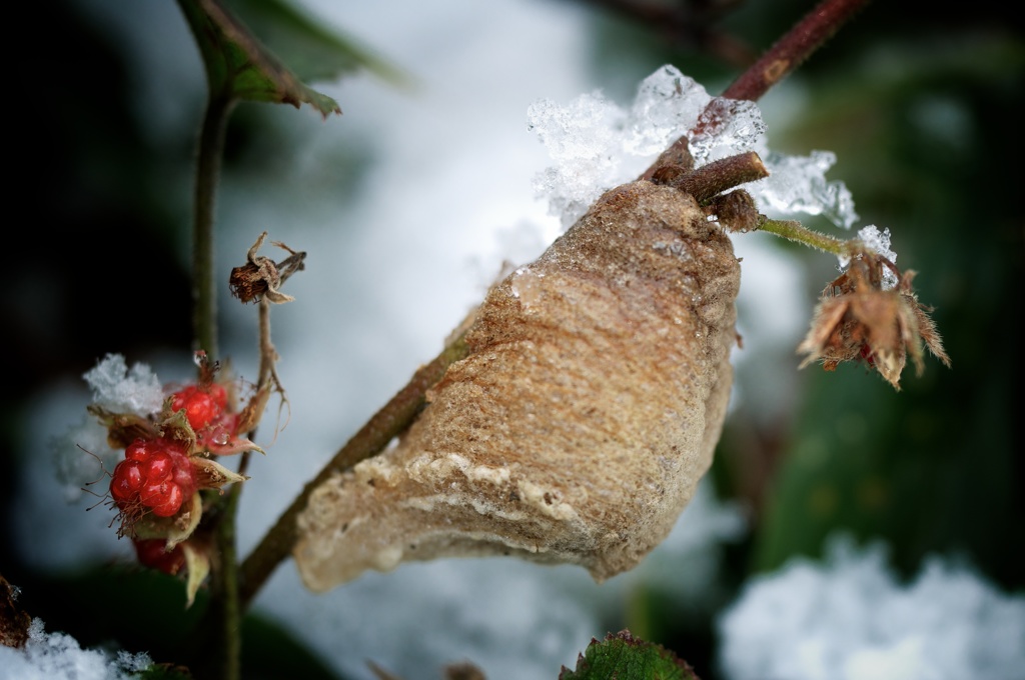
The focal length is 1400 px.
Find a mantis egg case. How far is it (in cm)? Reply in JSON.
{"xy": [556, 408], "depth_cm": 10.0}
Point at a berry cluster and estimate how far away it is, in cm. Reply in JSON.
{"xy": [153, 477], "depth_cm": 10.4}
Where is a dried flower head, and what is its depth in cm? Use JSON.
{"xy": [871, 322], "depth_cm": 9.5}
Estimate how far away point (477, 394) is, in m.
0.102
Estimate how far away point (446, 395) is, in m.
0.104
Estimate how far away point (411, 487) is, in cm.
10.5
